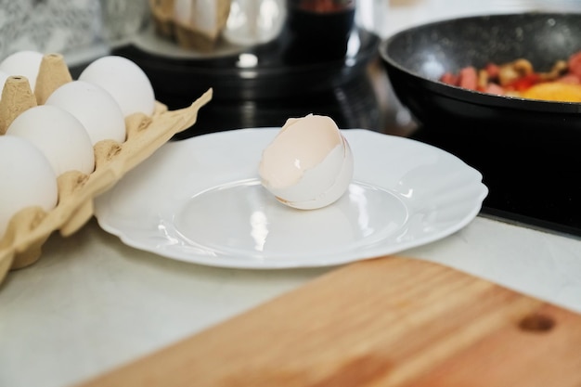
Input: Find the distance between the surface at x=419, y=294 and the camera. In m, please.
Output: roughly 0.555 metres
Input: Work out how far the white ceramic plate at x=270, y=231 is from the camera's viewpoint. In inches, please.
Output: roughly 24.4 inches
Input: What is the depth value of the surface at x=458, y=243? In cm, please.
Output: roughly 61.3 centimetres
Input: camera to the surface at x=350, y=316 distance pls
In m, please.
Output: roughly 0.541 metres
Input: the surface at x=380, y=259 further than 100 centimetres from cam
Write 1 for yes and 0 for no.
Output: 0
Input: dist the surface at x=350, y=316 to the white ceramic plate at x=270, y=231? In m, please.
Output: roughly 0.098 metres
